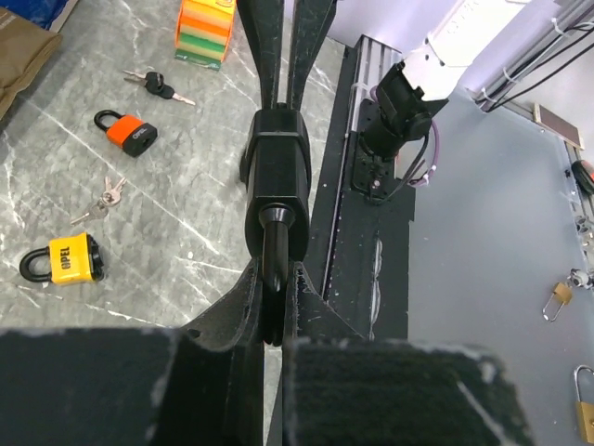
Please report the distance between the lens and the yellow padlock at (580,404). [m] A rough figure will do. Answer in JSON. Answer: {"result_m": 0.51}
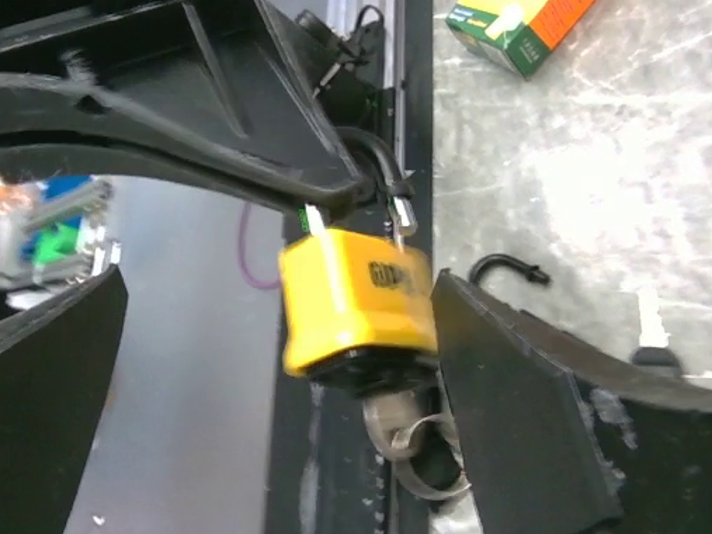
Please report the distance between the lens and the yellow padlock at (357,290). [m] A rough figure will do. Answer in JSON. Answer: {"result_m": 0.14}
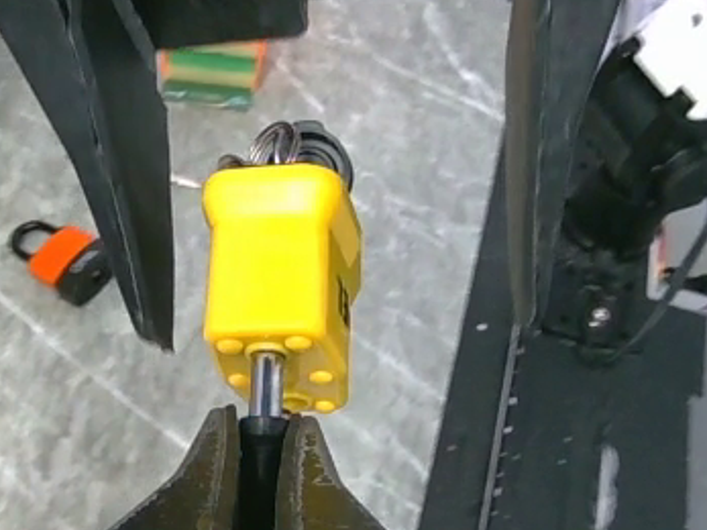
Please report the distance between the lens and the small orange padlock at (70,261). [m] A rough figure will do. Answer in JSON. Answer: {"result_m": 0.50}
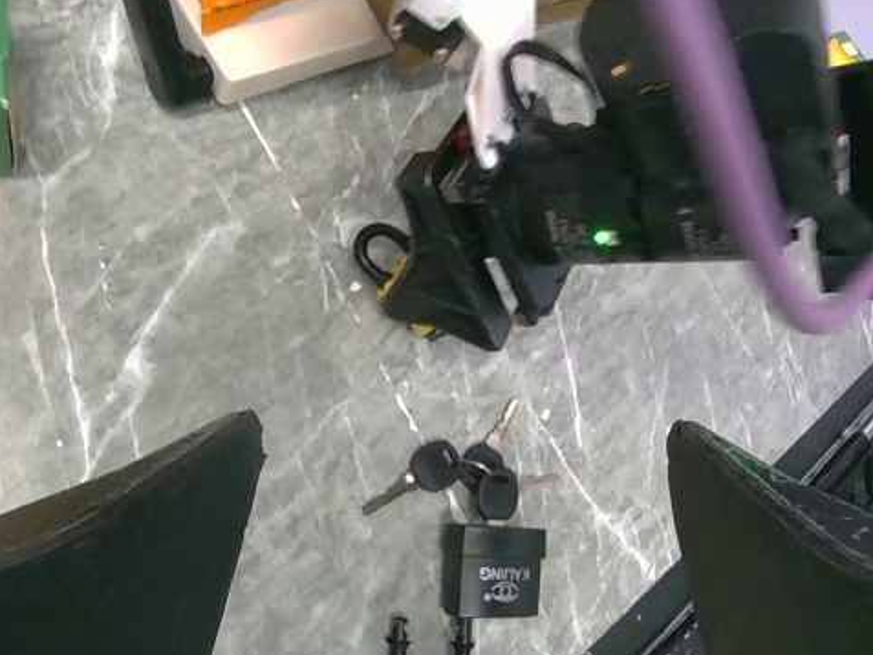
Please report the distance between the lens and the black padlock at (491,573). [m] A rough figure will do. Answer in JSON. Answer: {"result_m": 0.38}
